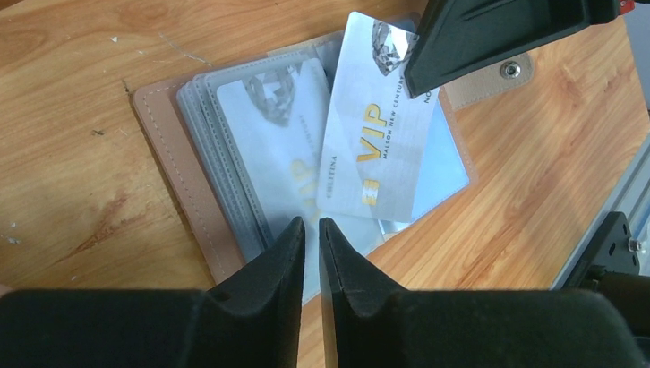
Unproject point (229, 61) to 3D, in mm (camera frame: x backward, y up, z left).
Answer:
(-155, 50, 39)

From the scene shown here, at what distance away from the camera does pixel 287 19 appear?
0.172 meters

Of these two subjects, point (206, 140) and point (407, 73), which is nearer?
point (206, 140)

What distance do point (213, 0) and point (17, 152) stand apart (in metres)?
0.090

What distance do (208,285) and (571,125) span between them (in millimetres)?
324

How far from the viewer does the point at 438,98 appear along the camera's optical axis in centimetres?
22.5

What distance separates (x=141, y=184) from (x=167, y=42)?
2.13 inches

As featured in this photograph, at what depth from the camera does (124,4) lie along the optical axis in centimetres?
13.3

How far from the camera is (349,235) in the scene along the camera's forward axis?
17.0cm

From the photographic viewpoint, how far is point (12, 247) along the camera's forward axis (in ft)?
0.370

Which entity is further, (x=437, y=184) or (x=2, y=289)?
(x=437, y=184)

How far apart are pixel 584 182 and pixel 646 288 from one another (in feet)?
0.312

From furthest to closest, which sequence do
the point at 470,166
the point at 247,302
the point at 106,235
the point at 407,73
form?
1. the point at 470,166
2. the point at 407,73
3. the point at 106,235
4. the point at 247,302

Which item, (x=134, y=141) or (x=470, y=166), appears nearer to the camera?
(x=134, y=141)

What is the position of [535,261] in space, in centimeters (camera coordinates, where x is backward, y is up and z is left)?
(-28.8, -5.6, -15.4)

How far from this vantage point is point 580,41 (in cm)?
34.8

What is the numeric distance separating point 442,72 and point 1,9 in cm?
16.5

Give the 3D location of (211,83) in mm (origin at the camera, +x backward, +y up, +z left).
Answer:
(-137, 36, 41)

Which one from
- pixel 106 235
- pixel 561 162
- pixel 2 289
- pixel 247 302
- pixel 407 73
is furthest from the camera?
pixel 561 162

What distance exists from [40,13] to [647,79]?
23.79 inches

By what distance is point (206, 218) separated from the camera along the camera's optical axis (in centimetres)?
14.6

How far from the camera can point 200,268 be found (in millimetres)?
146

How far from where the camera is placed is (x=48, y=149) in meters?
0.119
